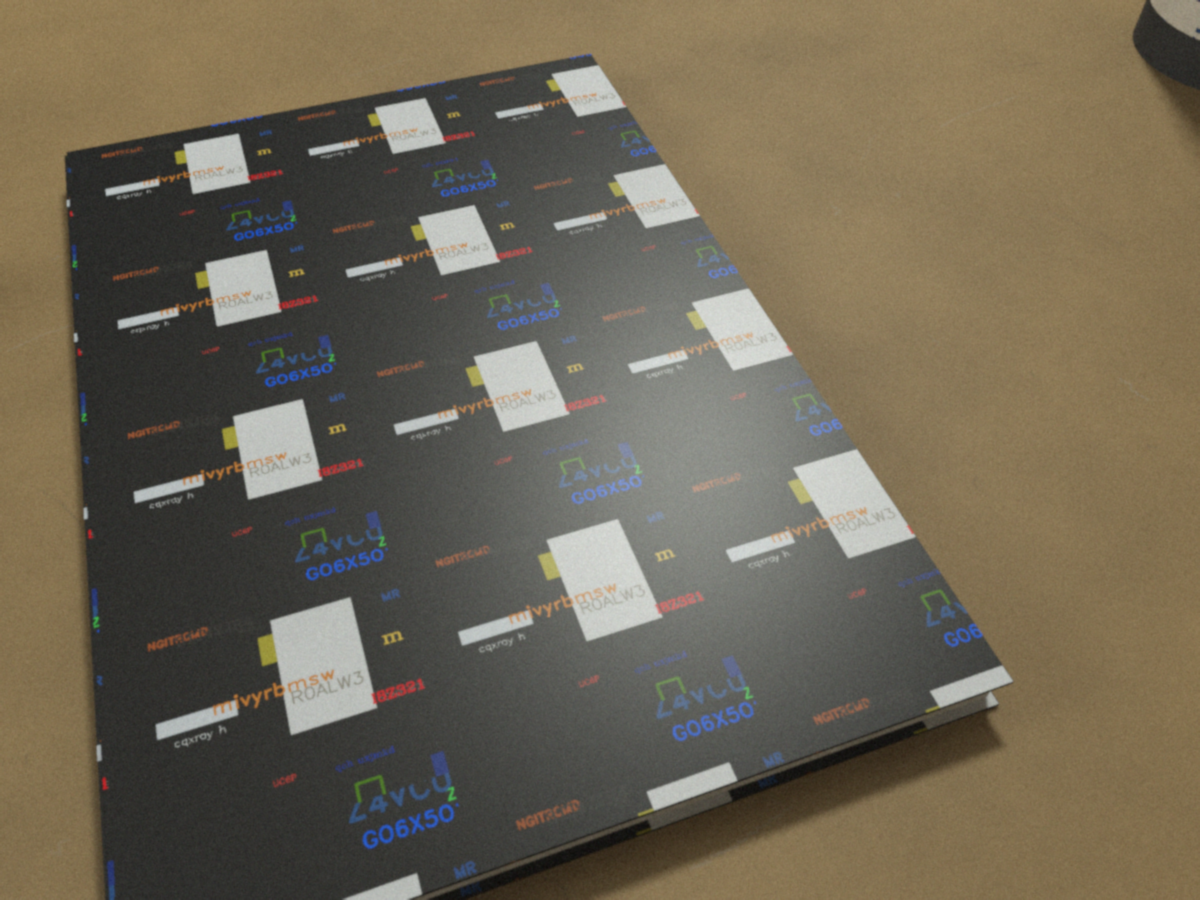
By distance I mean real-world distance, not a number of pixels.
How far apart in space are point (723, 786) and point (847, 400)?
0.355ft

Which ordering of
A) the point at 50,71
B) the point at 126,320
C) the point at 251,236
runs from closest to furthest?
the point at 126,320 < the point at 251,236 < the point at 50,71

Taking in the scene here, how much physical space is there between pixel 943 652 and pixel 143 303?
0.205m

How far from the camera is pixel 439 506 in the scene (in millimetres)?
221

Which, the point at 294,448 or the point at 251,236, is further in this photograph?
the point at 251,236

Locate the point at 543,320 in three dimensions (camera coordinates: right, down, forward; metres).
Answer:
(-0.014, -0.032, 0.258)

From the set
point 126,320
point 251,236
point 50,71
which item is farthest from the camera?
point 50,71

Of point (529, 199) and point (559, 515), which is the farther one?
point (529, 199)

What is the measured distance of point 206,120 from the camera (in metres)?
0.331

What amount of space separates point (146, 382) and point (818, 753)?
0.171 meters

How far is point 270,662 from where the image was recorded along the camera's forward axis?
0.649 ft

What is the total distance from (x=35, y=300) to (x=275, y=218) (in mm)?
66

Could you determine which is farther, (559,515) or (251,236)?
(251,236)

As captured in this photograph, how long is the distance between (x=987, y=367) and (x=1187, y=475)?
0.168ft

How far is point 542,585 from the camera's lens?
0.209 m

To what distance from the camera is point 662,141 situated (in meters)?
0.324

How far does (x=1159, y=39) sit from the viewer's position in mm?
347

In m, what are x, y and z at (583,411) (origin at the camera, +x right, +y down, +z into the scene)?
(-0.004, -0.009, 0.239)

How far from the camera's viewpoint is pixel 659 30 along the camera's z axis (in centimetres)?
36.8

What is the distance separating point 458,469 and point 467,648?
0.044 m

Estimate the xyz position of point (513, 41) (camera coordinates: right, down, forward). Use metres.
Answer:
(-0.030, -0.142, 0.363)

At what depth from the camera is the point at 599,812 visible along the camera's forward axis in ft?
0.589

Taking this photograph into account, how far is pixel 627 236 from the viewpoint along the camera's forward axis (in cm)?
27.9
